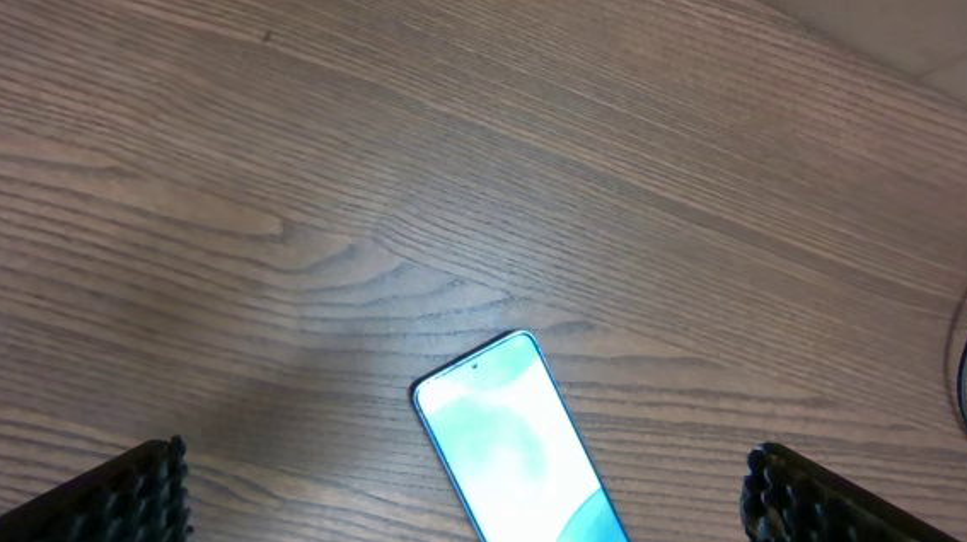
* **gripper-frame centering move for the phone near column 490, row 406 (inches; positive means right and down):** (0.9, 4.7)
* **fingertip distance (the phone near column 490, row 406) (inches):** 8.1
